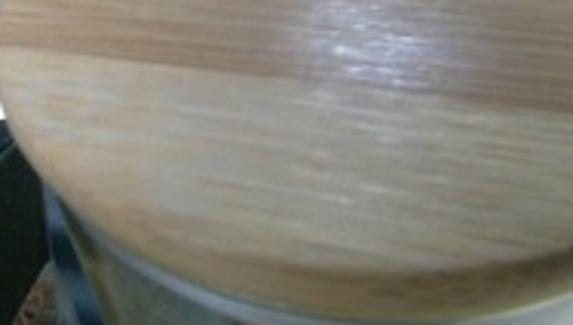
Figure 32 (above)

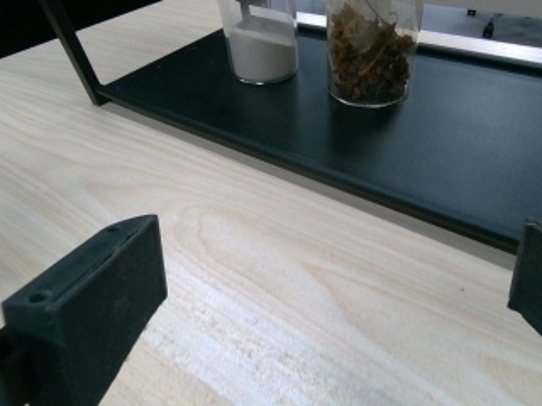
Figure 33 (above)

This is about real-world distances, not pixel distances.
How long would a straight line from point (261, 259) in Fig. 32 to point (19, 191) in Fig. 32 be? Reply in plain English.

Roughly 4.9 cm.

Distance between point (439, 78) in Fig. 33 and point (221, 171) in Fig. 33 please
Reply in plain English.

Straight line: 19.5 cm.

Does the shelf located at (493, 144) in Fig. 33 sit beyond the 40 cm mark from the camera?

no

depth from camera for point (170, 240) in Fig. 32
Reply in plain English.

Its depth is about 4.9 cm.

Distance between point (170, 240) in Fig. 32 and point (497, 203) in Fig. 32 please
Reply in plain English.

I'd say 2.4 cm.

